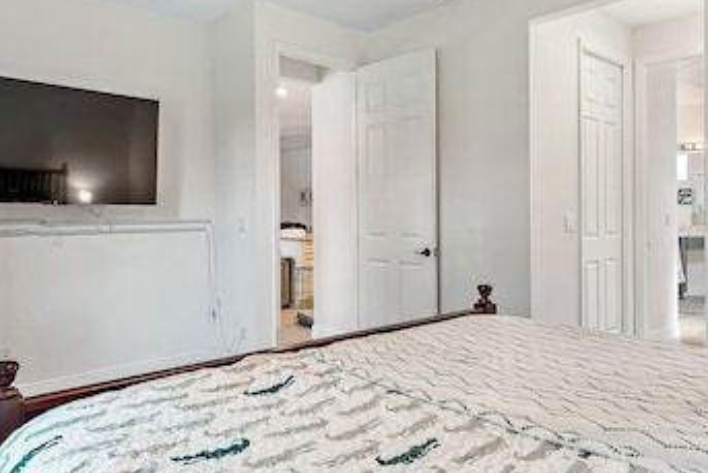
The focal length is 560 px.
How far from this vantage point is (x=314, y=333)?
4.89 m

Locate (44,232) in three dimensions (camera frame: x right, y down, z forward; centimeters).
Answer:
(-189, -4, 354)

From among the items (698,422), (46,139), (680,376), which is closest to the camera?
(698,422)

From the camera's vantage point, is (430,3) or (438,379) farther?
(430,3)

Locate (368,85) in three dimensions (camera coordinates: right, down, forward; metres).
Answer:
(0.12, -1.17, 4.22)

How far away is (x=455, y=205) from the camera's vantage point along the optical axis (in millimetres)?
3740

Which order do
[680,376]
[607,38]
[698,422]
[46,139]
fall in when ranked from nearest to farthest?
[698,422], [680,376], [46,139], [607,38]

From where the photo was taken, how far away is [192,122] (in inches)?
164

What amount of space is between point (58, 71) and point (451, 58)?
2.55 m

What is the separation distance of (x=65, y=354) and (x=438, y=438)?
10.5 ft

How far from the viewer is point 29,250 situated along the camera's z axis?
3.50 m

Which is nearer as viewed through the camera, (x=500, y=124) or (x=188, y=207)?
(x=500, y=124)

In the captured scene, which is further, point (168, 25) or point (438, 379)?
point (168, 25)

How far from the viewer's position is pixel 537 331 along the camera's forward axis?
2.06m

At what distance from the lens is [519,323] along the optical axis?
2218 millimetres

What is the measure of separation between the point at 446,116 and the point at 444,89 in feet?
0.61

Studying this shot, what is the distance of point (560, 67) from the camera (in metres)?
3.52

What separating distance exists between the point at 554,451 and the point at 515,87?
271 cm

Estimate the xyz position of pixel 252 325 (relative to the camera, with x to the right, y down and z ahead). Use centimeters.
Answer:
(-67, 58, 384)

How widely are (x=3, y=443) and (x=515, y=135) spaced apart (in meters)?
2.92

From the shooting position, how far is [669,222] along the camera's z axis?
177 inches

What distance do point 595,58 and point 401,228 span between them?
1858mm

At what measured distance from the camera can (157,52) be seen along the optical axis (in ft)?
13.1
